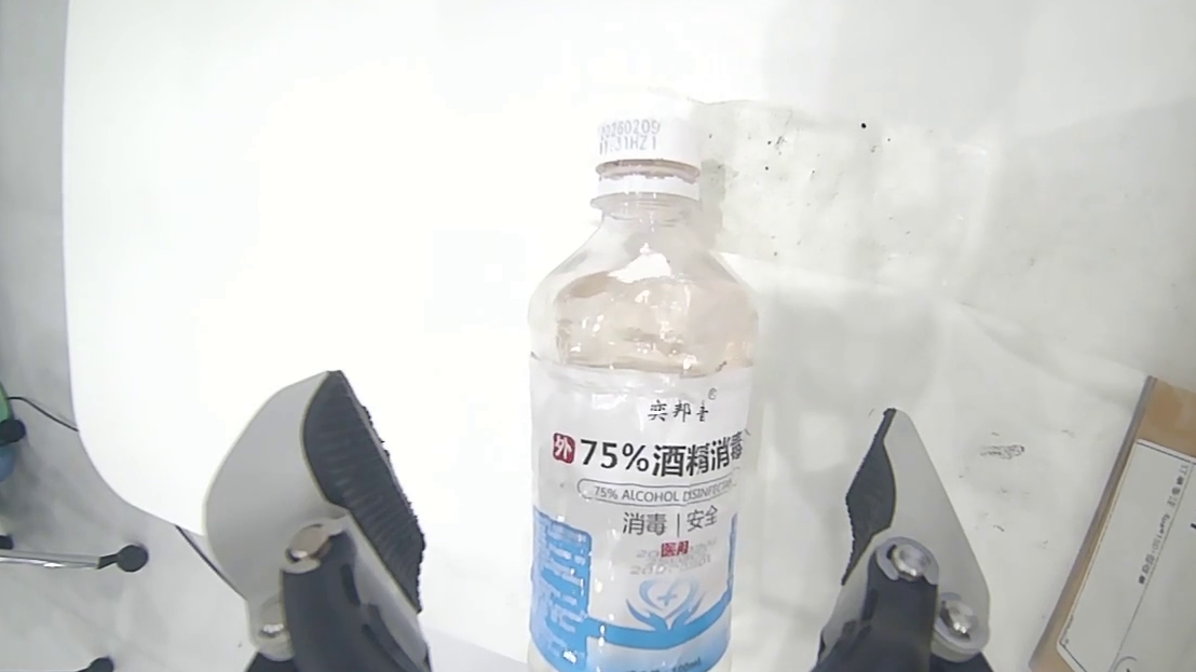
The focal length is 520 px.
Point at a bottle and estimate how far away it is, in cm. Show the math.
Location: (642, 327)
Edges: (532, 411), (747, 412)
Span in the image = √((747 - 532)² + (412 - 411)²) = 215 px
Real span ≈ 5.8 cm
Distance from the camera = focal length × real span / span in the image = 520 × 5.8 / 215 = 14.0 cm
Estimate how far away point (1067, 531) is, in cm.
16.6
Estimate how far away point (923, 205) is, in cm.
15.6
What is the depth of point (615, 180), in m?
0.137
